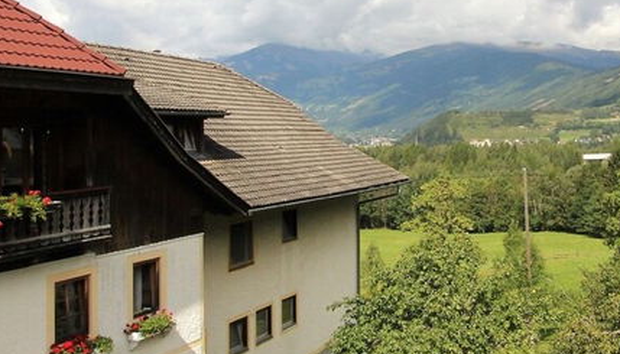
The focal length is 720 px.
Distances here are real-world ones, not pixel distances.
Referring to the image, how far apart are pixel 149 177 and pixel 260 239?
6323 millimetres

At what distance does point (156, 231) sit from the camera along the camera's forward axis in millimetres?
14321

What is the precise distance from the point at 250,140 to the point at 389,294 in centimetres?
748

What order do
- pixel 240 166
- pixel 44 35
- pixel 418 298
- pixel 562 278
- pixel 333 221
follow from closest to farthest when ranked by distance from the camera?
pixel 44 35 → pixel 418 298 → pixel 240 166 → pixel 333 221 → pixel 562 278

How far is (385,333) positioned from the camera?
15.1 metres

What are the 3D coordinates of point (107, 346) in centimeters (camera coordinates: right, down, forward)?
(-360, 301, 1268)

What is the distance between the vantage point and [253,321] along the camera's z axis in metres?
19.5

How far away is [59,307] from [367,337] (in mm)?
6515

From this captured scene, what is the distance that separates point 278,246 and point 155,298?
266 inches

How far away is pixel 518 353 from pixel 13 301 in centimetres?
947

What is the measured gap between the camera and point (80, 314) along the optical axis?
41.8ft

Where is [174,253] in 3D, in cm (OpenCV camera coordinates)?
(-280, 158, 1478)

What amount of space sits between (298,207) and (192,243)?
6.63m

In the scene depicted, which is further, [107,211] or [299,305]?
[299,305]

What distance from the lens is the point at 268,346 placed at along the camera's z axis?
66.7 feet

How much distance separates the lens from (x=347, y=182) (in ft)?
73.5

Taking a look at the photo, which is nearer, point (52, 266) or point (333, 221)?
point (52, 266)

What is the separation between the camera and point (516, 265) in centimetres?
4260

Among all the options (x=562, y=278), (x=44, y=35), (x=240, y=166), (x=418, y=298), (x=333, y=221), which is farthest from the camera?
(x=562, y=278)

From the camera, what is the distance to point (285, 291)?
69.4ft

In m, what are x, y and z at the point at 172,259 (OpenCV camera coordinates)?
(-2.83, 1.70, 14.75)

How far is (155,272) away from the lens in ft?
47.3

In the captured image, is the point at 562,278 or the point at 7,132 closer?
the point at 7,132
